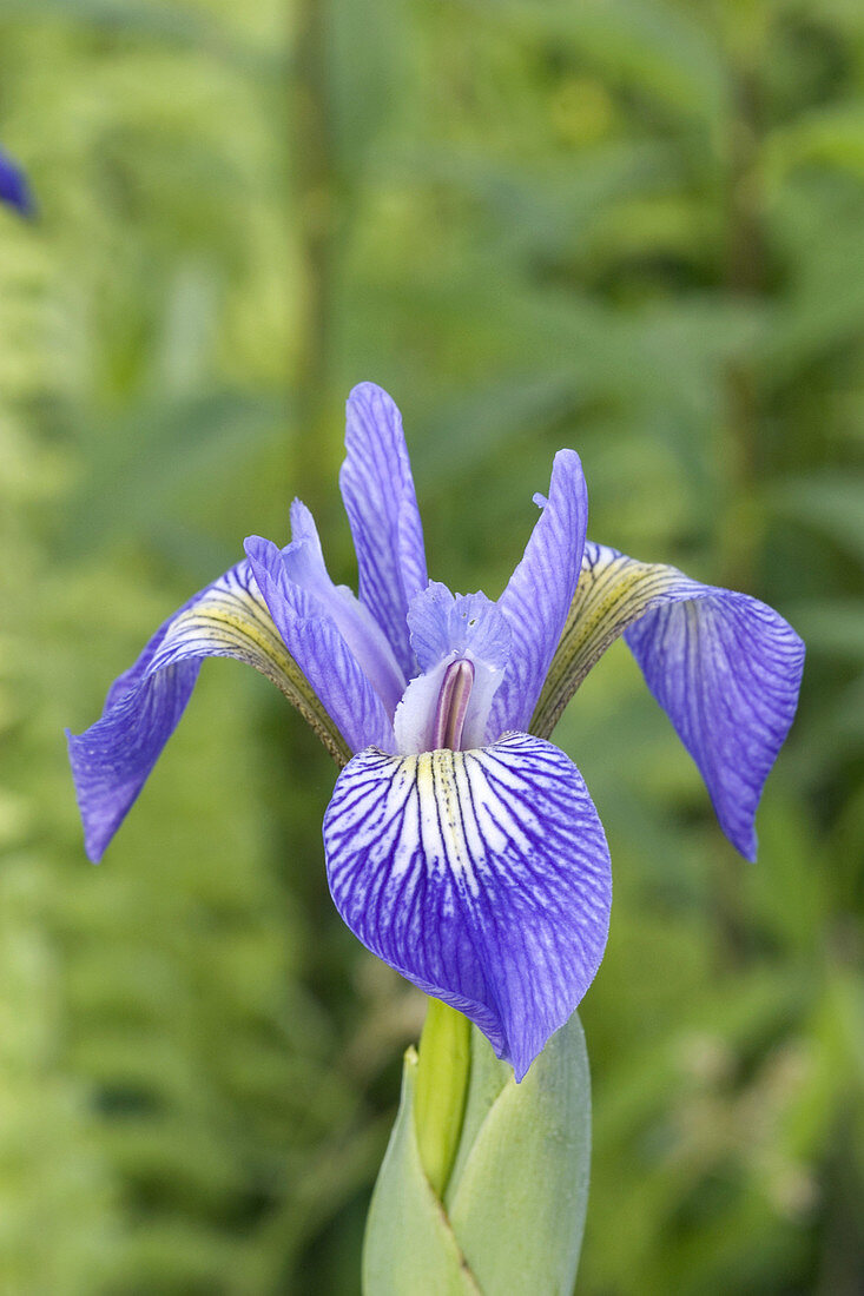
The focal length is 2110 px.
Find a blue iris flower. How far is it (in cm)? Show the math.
Position in the image: (463, 725)
Endpoints: (142, 658), (759, 792)
Size in the image = √((759 − 142)² + (792 − 658)²) = 631 px
Physical size ≈ 7.0 cm
Distance from the camera = focal length × physical size ÷ size in the image = 2110 × 7.0 ÷ 631 = 23.4 cm
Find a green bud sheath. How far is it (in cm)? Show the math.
Position in the image: (440, 1090)
Endpoints: (437, 1194), (446, 1005)
Size in the image = √((446 − 437)² + (1194 − 1005)²) = 189 px
Physical size ≈ 2.1 cm
Distance from the camera = focal length × physical size ÷ size in the image = 2110 × 2.1 ÷ 189 = 23.4 cm
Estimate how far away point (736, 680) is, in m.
0.246
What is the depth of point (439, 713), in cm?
23.5
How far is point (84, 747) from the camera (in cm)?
24.4
